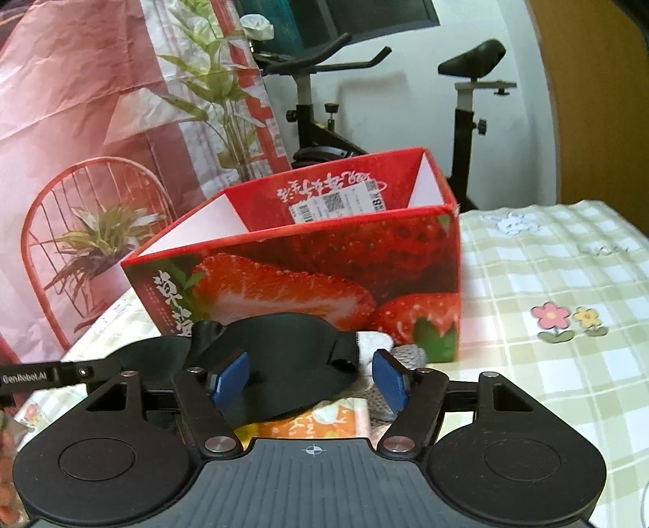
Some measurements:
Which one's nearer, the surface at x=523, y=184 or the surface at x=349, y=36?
the surface at x=349, y=36
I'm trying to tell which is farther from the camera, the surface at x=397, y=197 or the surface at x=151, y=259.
the surface at x=397, y=197
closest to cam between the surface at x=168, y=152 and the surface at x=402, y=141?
the surface at x=168, y=152
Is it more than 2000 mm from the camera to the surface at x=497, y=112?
no
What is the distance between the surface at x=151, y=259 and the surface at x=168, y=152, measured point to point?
588 mm
